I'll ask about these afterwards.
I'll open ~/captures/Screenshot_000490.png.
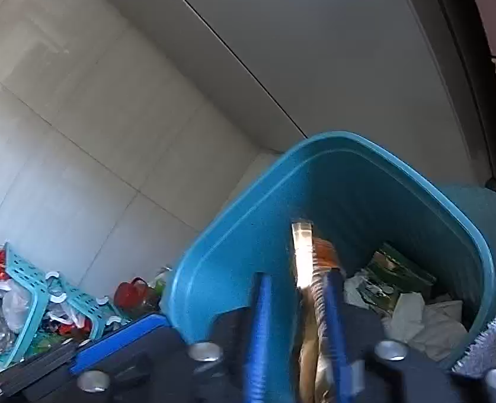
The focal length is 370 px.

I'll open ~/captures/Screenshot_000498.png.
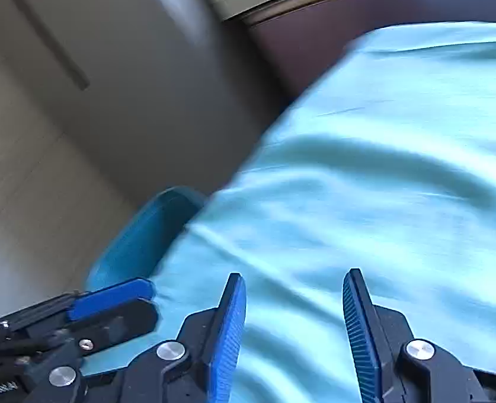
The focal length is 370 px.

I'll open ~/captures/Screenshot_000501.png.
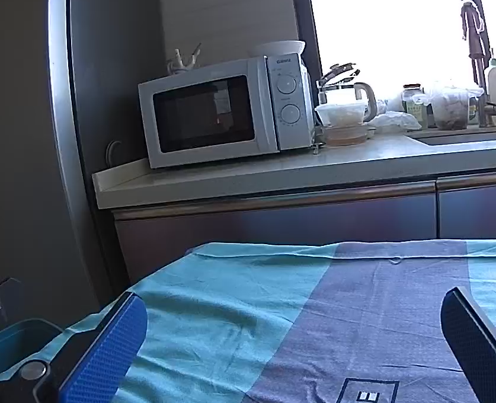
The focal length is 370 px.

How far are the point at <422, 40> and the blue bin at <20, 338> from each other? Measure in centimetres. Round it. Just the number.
151
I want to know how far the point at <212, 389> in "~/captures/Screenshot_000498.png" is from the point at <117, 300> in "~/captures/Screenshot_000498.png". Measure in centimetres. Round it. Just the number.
17
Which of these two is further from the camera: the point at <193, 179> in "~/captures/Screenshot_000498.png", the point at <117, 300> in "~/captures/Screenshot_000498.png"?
point at <193, 179> in "~/captures/Screenshot_000498.png"
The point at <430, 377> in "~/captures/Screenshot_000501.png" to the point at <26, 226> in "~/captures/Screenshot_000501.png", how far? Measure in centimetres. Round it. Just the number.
91
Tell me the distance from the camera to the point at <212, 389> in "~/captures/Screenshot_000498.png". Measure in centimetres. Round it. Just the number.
7
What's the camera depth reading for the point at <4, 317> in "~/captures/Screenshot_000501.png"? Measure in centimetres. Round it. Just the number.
15
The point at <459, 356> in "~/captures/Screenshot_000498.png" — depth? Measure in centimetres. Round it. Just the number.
12
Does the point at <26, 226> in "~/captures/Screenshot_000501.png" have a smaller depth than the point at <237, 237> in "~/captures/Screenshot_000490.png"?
Nope.
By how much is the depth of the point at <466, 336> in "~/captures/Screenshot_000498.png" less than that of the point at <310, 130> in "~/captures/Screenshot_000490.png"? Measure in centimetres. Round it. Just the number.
86
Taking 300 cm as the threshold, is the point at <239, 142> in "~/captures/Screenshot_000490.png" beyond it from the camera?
Nope.
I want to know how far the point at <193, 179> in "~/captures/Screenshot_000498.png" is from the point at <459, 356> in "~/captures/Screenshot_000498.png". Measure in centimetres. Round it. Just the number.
100
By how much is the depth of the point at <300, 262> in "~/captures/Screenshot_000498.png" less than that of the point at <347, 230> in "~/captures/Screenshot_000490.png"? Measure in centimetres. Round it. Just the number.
11
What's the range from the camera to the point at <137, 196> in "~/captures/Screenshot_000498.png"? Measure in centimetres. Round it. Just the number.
148
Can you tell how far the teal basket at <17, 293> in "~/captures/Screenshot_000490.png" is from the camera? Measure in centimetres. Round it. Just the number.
91
